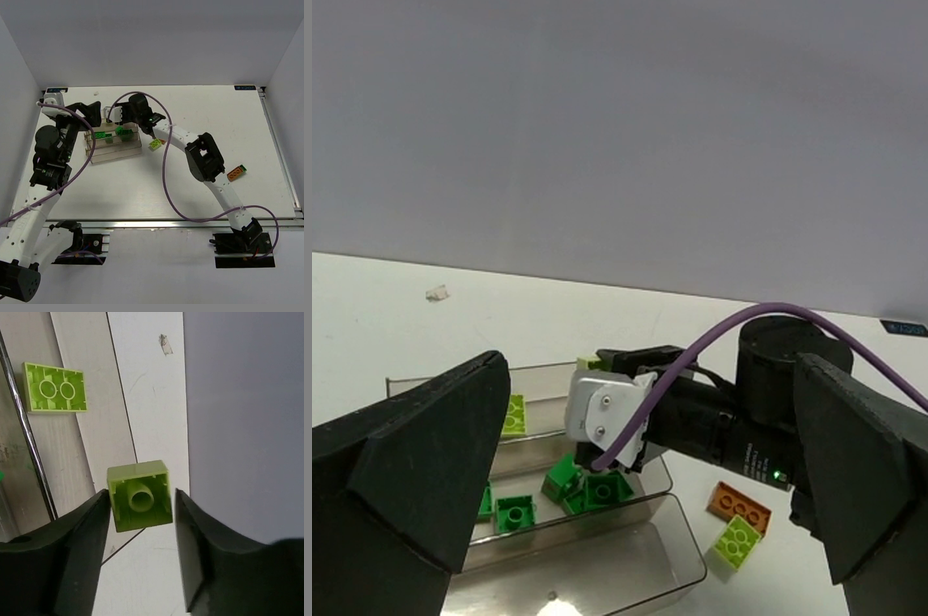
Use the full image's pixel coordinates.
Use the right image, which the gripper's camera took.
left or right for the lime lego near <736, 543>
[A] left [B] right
B
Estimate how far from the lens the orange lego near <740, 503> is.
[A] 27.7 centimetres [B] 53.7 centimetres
B
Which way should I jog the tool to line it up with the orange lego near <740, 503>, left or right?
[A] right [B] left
A
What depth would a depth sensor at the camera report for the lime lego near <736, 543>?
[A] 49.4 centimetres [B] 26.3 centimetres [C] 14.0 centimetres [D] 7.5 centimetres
A
